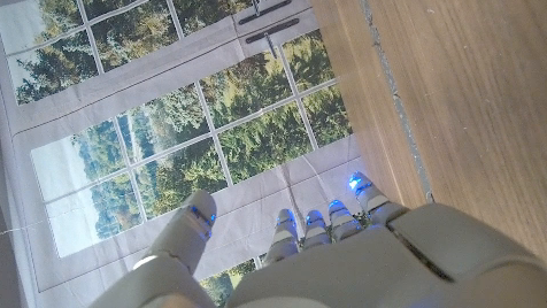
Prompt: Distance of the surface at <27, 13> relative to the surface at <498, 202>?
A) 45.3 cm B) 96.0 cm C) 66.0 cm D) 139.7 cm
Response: B)

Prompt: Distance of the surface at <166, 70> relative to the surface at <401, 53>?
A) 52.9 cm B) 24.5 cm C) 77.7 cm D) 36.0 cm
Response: A)

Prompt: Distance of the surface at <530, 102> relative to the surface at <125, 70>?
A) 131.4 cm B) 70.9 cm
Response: B)

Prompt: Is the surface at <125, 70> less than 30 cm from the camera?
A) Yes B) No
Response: B)

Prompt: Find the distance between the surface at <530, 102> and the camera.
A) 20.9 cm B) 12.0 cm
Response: B)

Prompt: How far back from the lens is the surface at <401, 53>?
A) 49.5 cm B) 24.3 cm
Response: B)

